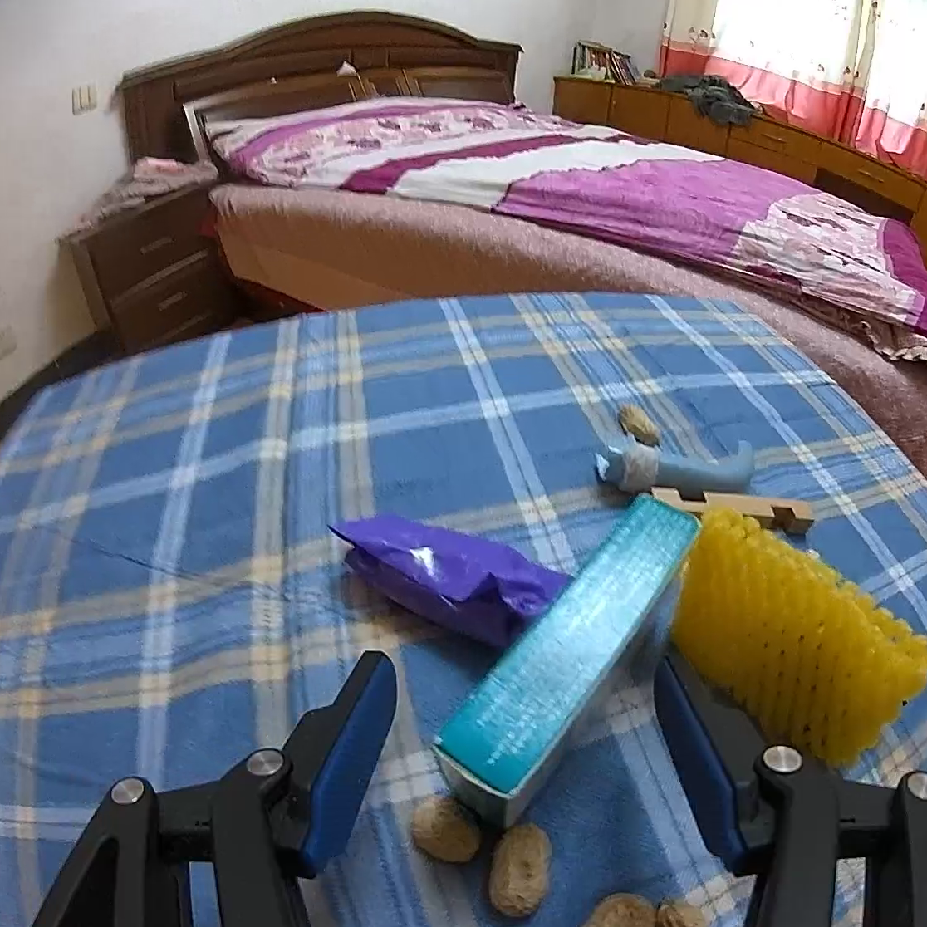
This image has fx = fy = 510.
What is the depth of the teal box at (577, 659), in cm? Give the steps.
Physical span ≈ 2.1 cm
Edges: (534, 622), (607, 684)
Apparent span = √((607 - 534)² + (684 - 622)²) = 96 px
Distance = focal length · physical span / apparent span = 510 · 2.1 / 96 = 11.2 cm
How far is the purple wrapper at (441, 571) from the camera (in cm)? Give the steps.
Physical span ≈ 2.9 cm
Edges: (420, 616), (461, 532)
Apparent span = √((461 - 420)² + (616 - 532)²) = 93 px
Distance = focal length · physical span / apparent span = 510 · 2.9 / 93 = 15.9 cm
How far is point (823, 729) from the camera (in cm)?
12.1
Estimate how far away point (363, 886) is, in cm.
10.6
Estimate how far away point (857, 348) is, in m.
0.572
